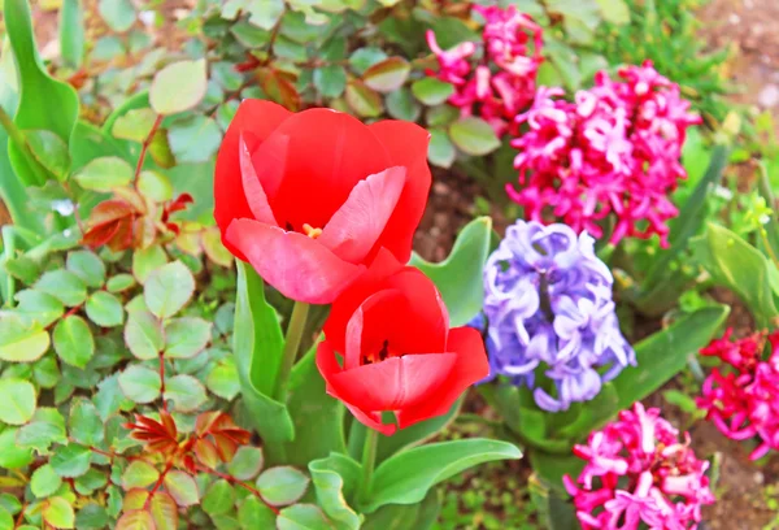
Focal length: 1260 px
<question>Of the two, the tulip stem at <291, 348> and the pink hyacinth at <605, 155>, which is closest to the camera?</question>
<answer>tulip stem</answer>
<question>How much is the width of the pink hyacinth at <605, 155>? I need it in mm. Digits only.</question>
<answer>95</answer>
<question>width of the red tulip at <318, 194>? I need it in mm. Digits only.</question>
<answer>76</answer>
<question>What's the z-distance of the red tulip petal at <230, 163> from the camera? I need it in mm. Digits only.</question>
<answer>447</answer>
